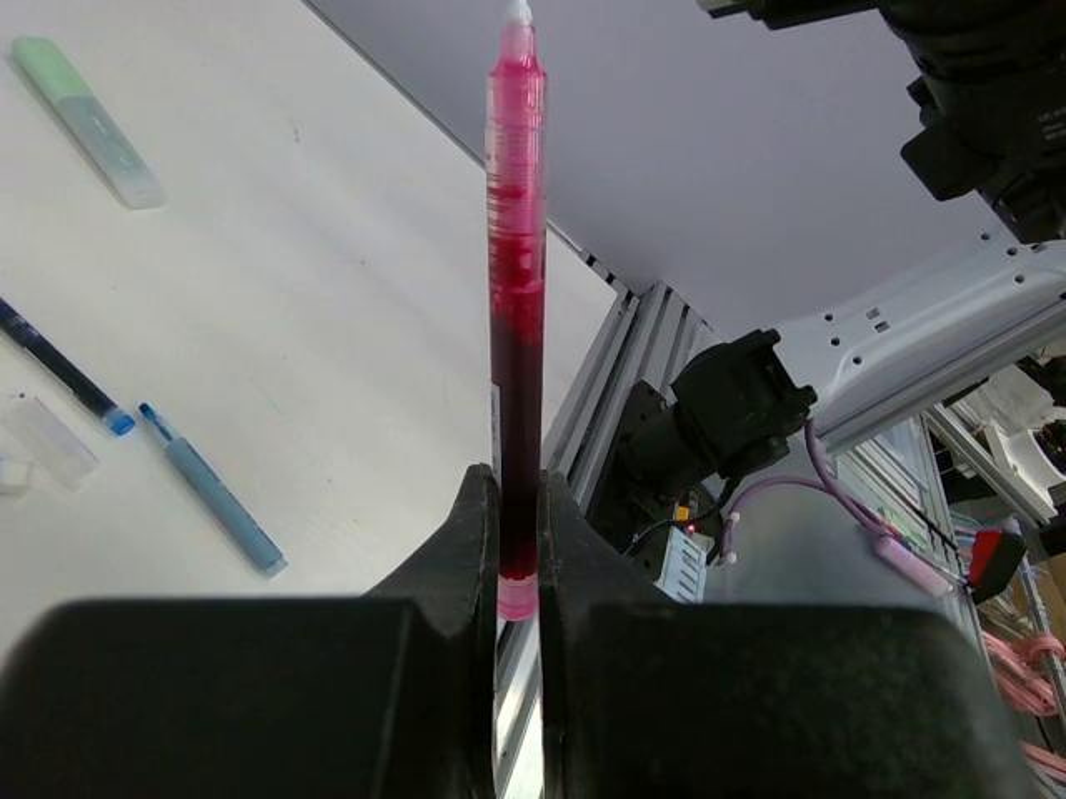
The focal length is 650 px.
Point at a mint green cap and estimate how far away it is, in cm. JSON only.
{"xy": [39, 57], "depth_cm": 37.2}
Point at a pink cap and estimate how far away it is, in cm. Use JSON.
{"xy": [517, 595], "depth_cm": 13.1}
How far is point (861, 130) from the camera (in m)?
0.620
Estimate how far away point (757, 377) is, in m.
0.435
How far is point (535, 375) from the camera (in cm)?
11.3
